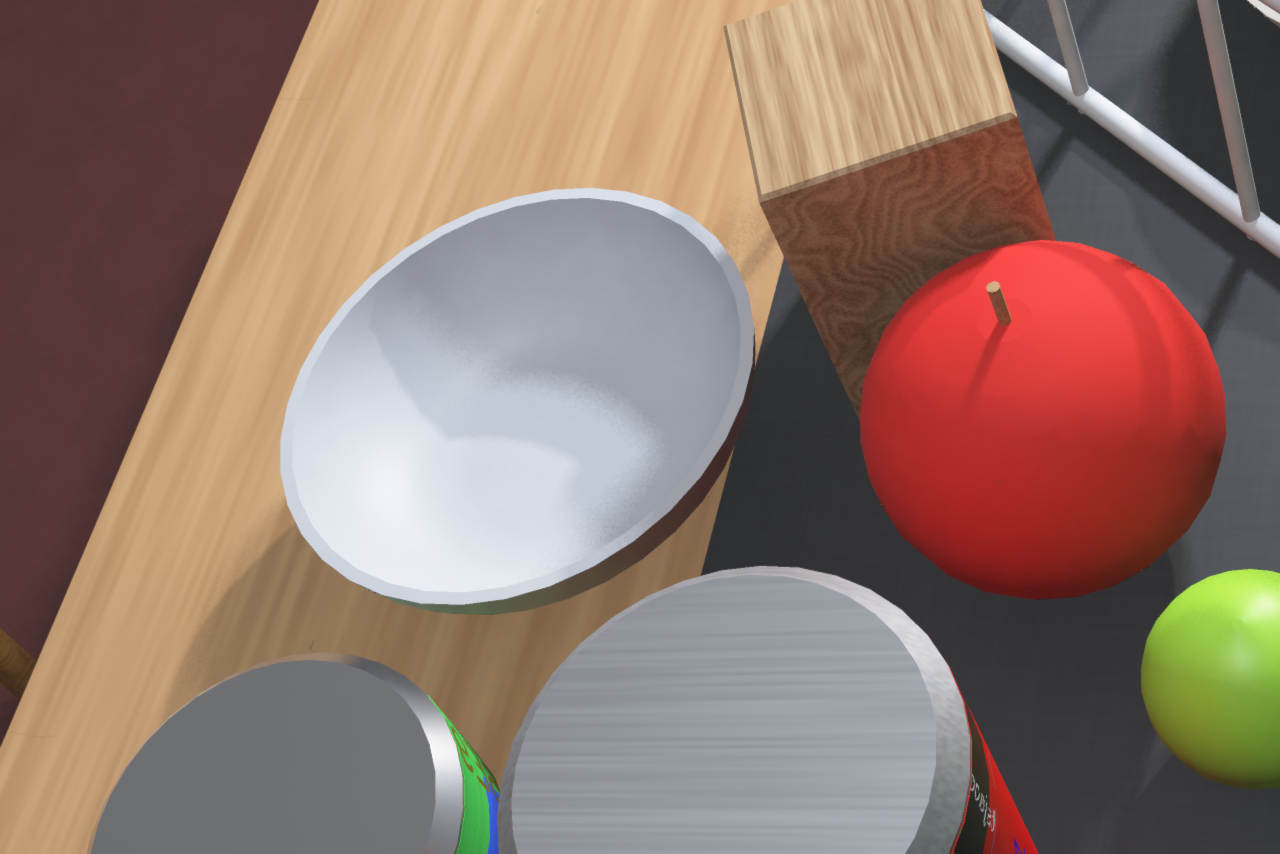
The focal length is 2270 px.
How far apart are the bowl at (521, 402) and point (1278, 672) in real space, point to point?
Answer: 204 mm
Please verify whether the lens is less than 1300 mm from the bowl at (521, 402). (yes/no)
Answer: Yes
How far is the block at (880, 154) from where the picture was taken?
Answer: 438 mm
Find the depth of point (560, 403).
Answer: 532 mm
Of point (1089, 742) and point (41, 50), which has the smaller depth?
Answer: Point (1089, 742)
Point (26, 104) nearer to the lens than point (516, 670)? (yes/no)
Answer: No
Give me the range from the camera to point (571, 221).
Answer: 535 mm
